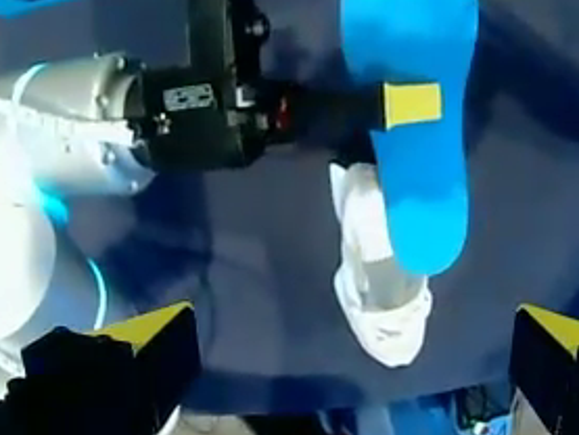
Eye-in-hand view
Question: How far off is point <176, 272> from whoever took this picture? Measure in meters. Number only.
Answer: 0.592

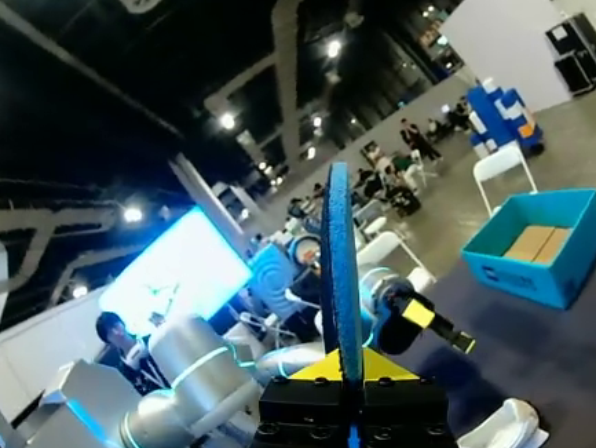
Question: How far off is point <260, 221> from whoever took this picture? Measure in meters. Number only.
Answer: 6.720

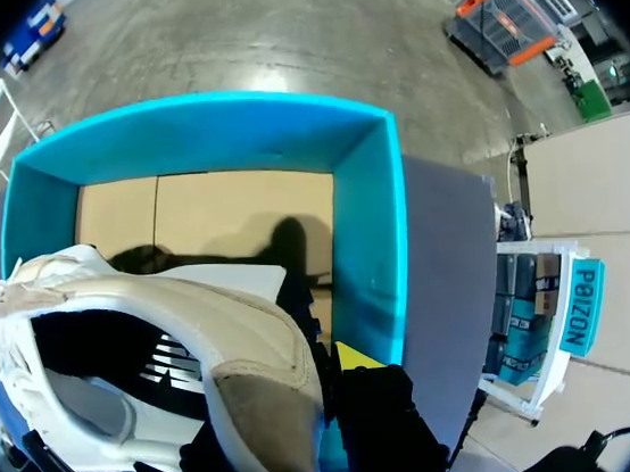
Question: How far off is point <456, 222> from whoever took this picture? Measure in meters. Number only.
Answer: 0.330

